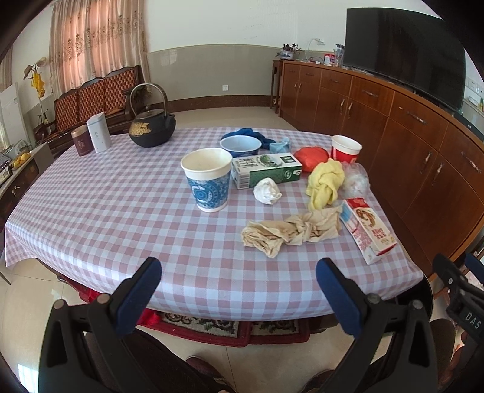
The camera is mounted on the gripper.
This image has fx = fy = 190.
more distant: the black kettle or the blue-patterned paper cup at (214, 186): The black kettle
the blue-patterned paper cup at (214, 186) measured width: 6.1 centimetres
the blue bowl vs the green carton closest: The green carton
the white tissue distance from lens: 28.4 centimetres
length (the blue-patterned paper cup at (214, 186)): 9.9 centimetres
